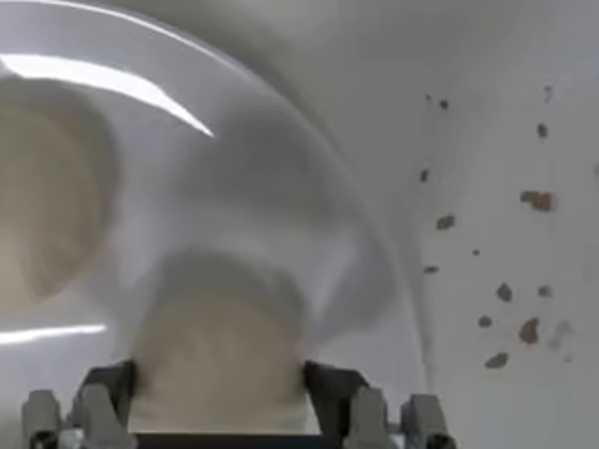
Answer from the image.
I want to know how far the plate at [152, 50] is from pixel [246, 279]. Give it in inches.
3.9 inches
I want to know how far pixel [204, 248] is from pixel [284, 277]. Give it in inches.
1.4 inches
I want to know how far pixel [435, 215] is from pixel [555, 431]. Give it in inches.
4.4 inches
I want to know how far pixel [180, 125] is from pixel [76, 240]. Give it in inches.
2.4 inches
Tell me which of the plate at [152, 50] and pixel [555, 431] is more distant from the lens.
pixel [555, 431]
